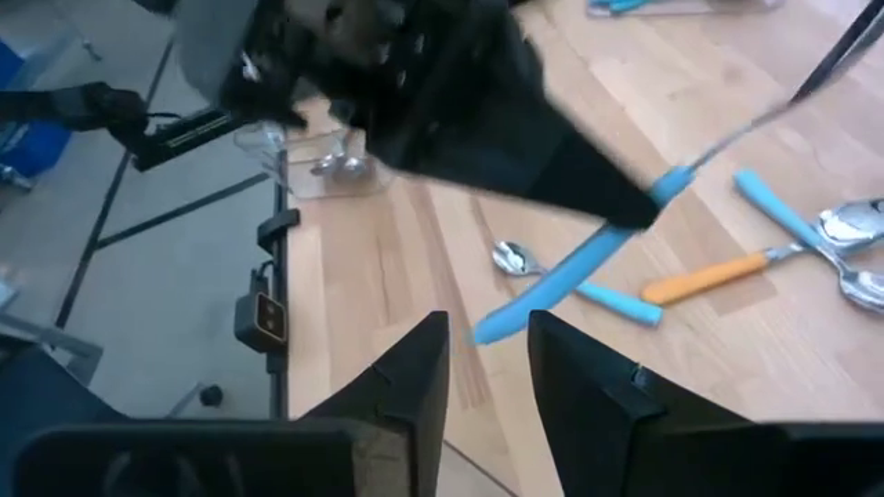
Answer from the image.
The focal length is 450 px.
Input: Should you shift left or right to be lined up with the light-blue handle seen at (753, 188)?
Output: Right
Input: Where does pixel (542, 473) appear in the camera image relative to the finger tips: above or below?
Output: Below
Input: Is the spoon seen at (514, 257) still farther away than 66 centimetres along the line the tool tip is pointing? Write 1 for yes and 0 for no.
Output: 0
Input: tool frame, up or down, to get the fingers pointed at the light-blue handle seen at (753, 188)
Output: Down
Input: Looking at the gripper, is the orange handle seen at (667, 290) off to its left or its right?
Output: Right
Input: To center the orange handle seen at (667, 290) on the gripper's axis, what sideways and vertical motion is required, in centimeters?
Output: Right: 17.0 centimetres and down: 10.0 centimetres
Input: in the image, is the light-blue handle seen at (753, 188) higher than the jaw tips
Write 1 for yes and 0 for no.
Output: 1
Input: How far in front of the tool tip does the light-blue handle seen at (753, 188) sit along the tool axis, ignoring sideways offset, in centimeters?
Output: Approximately 28.3 centimetres
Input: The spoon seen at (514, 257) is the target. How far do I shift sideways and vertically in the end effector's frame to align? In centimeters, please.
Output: Right: 5.4 centimetres and down: 9.5 centimetres
